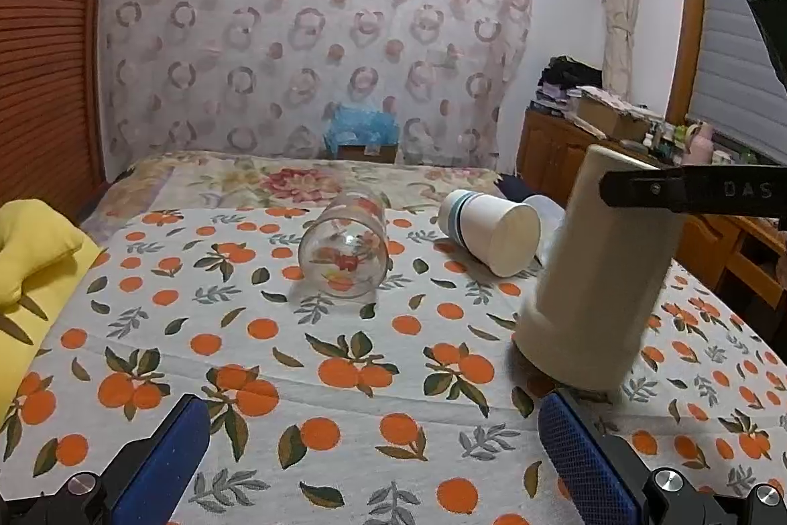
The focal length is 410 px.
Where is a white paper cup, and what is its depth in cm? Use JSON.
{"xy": [491, 230], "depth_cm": 33.9}
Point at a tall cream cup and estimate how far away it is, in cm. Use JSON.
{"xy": [601, 270], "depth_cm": 20.1}
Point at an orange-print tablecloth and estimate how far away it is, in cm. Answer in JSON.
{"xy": [308, 428], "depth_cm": 20.8}
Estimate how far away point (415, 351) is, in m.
0.270
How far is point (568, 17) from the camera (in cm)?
192.1
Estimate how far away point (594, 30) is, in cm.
197.1
